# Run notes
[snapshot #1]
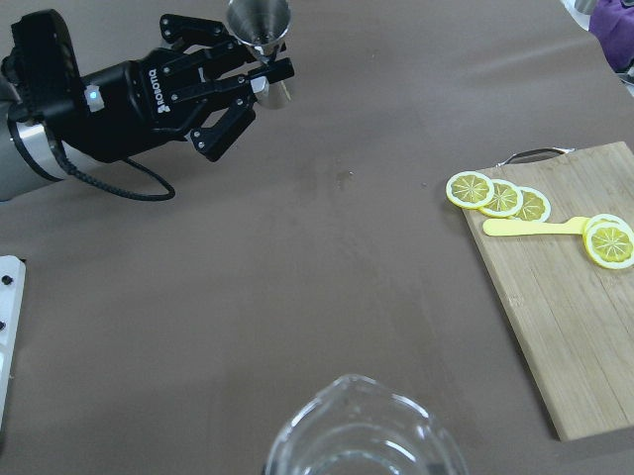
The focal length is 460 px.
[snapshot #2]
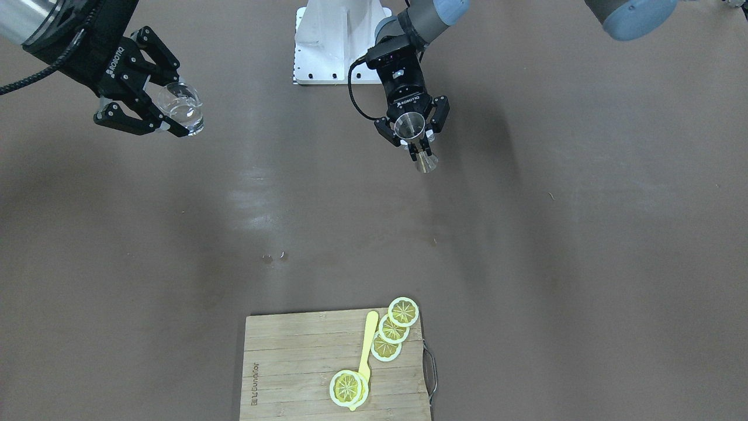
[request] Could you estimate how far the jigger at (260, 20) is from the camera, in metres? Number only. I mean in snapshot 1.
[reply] 0.373
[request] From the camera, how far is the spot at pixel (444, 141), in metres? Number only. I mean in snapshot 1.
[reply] 0.656
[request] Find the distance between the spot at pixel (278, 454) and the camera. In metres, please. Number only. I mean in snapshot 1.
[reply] 0.453
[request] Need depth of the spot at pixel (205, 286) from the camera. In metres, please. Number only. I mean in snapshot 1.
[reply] 0.564
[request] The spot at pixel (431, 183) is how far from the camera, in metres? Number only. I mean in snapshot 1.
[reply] 0.621
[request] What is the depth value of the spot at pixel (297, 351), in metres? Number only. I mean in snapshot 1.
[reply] 0.516
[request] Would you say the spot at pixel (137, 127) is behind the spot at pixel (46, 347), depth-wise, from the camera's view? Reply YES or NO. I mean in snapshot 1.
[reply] NO
